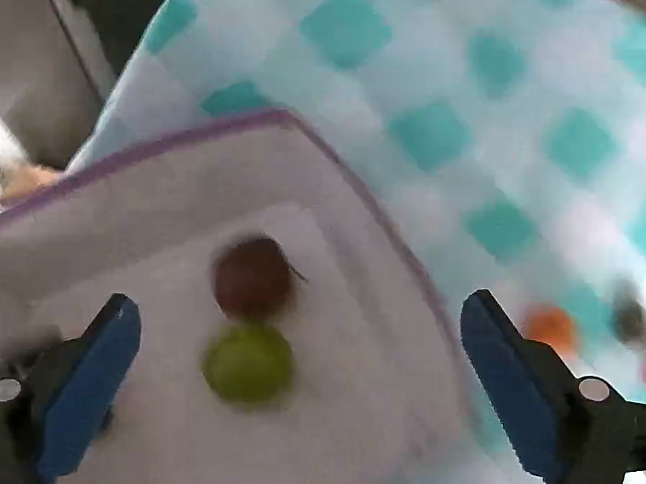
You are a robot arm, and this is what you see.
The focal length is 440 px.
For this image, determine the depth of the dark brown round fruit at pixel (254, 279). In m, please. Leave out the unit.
0.29
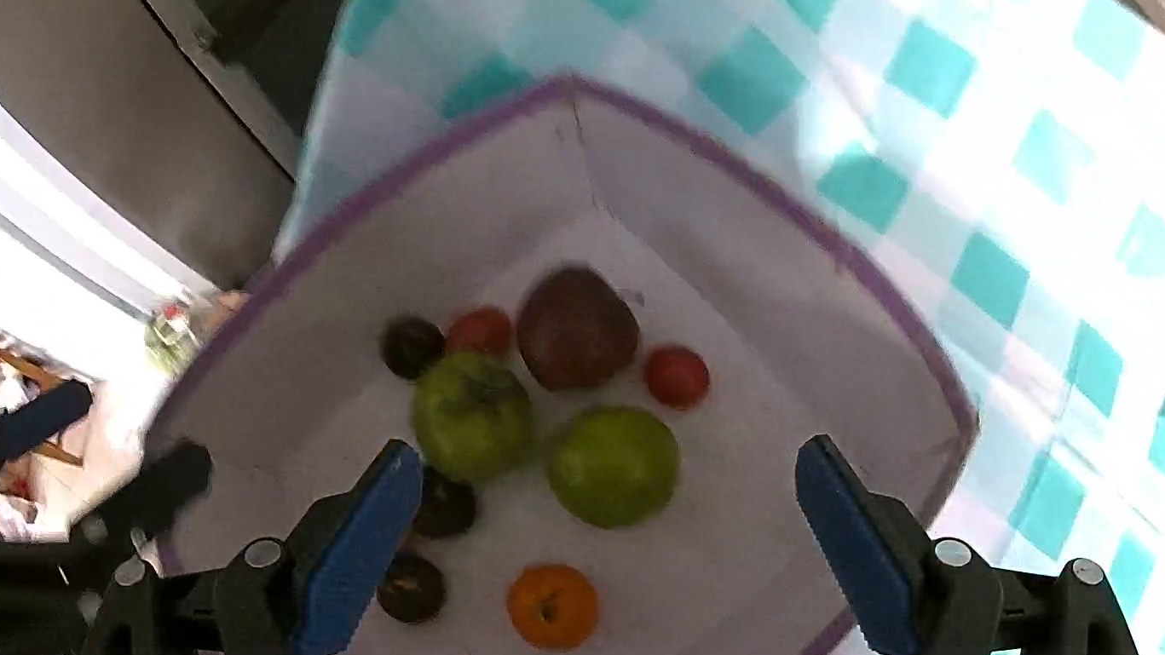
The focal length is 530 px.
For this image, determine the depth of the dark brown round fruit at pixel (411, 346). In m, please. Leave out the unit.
0.29
